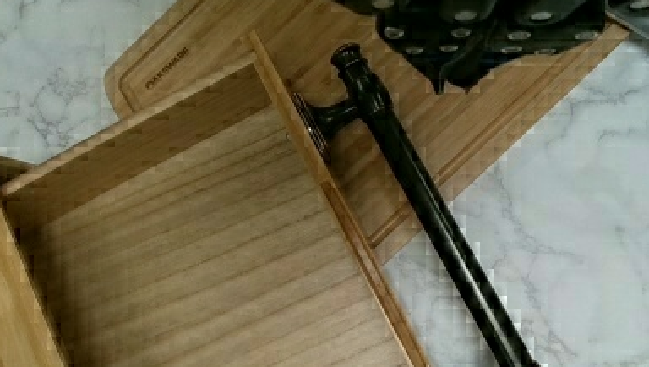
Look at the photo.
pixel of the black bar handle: (428, 220)
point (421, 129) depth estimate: 43.8 centimeters
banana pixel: not in the image
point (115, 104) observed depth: 48.8 centimeters
